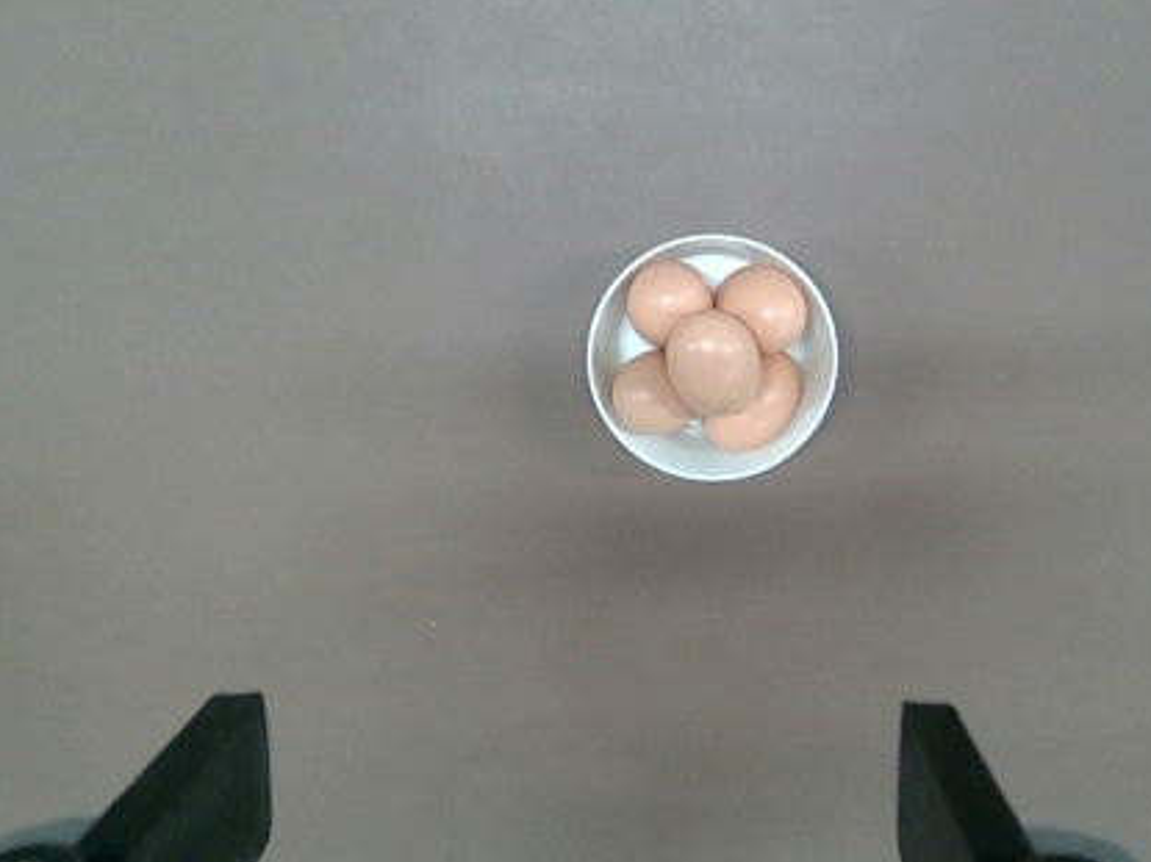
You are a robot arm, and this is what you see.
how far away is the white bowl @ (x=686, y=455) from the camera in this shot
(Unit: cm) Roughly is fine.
53 cm
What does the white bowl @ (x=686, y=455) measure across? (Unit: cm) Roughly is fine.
12 cm
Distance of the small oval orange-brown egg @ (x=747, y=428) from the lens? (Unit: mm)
518 mm
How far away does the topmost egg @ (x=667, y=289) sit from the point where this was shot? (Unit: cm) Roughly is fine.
51 cm
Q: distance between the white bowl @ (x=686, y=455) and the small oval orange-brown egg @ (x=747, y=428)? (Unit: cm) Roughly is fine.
3 cm
